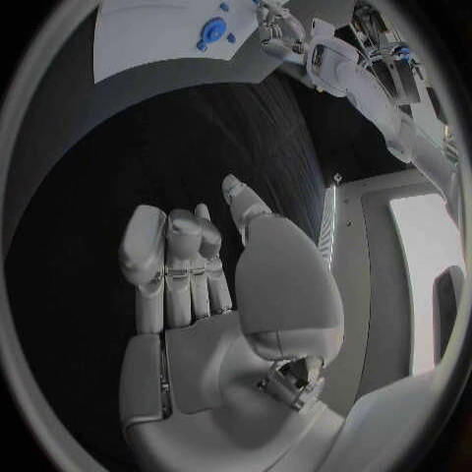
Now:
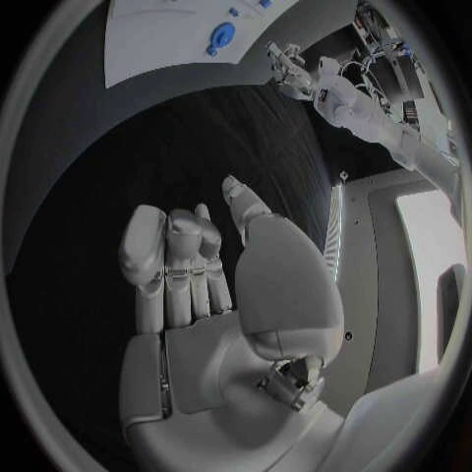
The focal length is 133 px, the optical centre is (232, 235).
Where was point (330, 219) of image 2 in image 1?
[323, 221]
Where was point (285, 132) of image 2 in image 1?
[279, 132]
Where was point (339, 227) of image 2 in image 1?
[332, 229]
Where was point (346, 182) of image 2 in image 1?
[340, 184]
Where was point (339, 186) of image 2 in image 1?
[333, 188]
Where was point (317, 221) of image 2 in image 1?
[310, 223]
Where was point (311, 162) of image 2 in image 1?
[305, 164]
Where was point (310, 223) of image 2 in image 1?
[303, 225]
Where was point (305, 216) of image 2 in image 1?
[298, 217]
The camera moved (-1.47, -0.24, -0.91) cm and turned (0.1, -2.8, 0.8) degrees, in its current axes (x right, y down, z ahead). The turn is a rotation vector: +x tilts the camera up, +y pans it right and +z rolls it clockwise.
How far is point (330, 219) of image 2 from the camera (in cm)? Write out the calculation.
Match in image 1: (323, 221)
Lens distortion: too large to triangulate
Estimated depth ≈ 185.3 cm
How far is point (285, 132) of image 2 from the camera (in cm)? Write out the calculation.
Match in image 1: (279, 132)
Lens distortion: too large to triangulate
Estimated depth ≈ 120.0 cm
